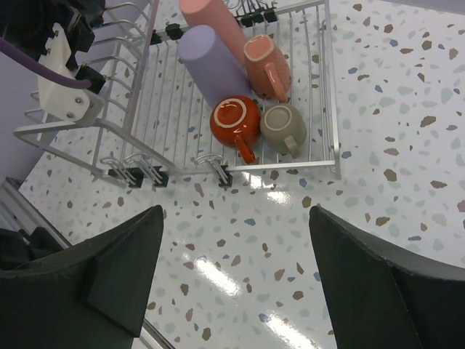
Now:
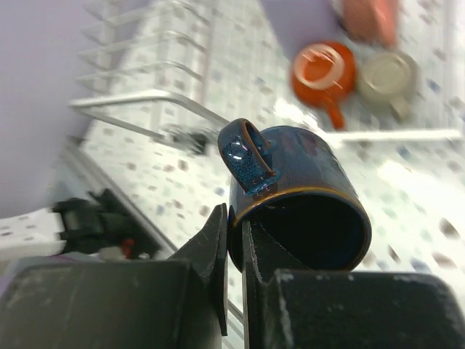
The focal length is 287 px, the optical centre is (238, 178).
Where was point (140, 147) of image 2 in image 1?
[80, 186]
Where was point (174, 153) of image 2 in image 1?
[114, 191]
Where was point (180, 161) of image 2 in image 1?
[118, 198]
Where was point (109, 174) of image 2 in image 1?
[45, 213]
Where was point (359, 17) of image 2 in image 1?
[260, 80]
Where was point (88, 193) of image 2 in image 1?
[20, 231]
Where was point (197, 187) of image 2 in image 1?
hidden
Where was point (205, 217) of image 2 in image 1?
hidden
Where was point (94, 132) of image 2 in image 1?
[36, 173]
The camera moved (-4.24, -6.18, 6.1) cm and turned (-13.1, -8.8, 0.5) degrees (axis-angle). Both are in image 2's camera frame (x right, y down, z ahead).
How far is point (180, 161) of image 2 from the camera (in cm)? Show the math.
Match in image 1: (118, 198)
Lens distortion: small
Without the rotation = (118, 198) rotated by (13.1, 8.8, -0.5) degrees = (166, 133)
Parallax in y = 133 − 161 = -28 px
Pixels from centre = 133 − 178 = -45 px
Depth = (focal length × move down − pixels from centre × move ahead) / parallax = (287 × (-6.18) − (-45) × 6.1) / (-28) = (-1773.66 − (-274.5)) / (-28) = -1499.16 / (-28) = 53.5 cm
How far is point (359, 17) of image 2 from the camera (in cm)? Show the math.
Match in image 1: (260, 80)
Lens distortion: small
Without the rotation = (260, 80) rotated by (13.1, 8.8, -0.5) degrees = (309, -5)
Parallax in x = 309 − 359 = -50 px
Pixels from centre = 309 − 238 = 71 px
Depth = (focal length × move right − pixels from centre × move ahead) / parallax = (287 × (-4.24) − 71 × 6.1) / (-50) = (-1216.88 − 433.1) / (-50) = -1649.98 / (-50) = 33.0 cm
